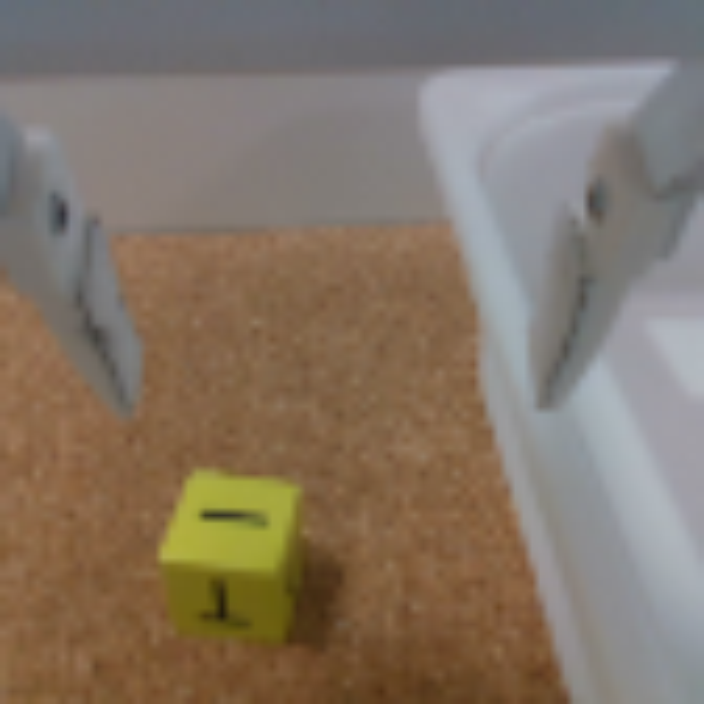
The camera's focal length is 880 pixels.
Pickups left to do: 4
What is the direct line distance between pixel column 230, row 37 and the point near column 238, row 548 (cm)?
approximately 29.1 cm
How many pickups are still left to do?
4 pickups
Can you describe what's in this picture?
Two pale gripper fingers reach over a brown, cork-like surface holding a yellow cube with black markings, with a white plastic tray or bin on the right.
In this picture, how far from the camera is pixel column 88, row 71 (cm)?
approximately 43.8 cm
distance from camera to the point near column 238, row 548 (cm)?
approximately 24.3 cm
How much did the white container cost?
I can't tell from the photo.
